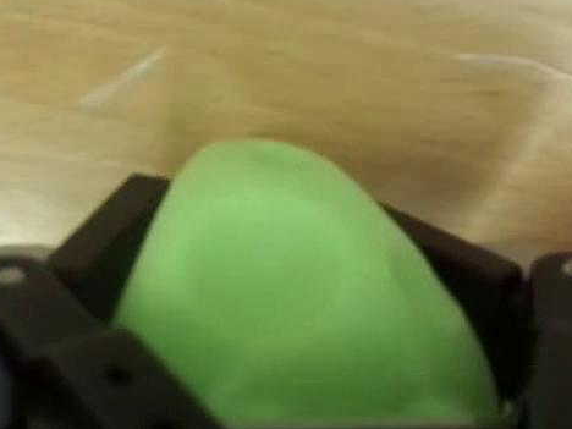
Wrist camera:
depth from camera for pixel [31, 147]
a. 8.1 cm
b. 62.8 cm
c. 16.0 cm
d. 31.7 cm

c. 16.0 cm

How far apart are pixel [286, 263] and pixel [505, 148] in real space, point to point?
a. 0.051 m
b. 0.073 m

a. 0.051 m

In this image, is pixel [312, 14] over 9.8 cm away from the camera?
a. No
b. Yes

b. Yes

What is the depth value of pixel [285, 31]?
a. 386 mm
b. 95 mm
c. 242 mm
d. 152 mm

d. 152 mm

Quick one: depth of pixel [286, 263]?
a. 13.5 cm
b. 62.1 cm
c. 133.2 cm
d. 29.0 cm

a. 13.5 cm

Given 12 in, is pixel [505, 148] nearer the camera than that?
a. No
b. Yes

b. Yes

